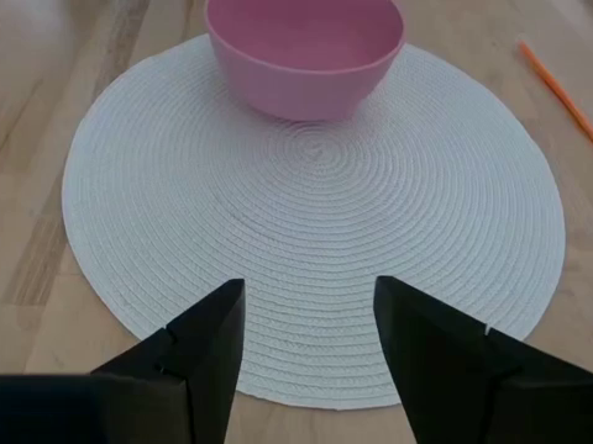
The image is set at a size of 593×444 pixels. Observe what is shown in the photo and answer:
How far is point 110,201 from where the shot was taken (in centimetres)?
26.7

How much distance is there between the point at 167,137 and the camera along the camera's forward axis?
308 mm

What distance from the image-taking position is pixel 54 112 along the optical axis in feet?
1.026

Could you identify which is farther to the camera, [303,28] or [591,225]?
[303,28]

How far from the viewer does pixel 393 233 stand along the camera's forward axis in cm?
27.9

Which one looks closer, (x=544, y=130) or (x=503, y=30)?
(x=544, y=130)

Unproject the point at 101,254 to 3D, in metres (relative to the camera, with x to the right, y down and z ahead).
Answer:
(-0.123, 0.021, 0.244)

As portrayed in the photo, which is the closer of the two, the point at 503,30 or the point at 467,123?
the point at 467,123

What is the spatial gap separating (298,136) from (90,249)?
0.176 m

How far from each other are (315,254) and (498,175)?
0.166 m

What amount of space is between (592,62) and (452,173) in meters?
0.252

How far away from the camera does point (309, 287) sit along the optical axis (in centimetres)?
24.8

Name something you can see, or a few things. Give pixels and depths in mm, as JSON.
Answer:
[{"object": "bowl", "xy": [305, 49], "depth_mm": 364}]

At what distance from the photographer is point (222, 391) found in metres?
0.078

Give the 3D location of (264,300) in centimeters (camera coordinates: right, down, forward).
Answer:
(-1.9, 4.7, 24.0)

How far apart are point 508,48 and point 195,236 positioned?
1.263ft

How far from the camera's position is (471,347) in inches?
2.65

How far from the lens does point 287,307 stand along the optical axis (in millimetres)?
239
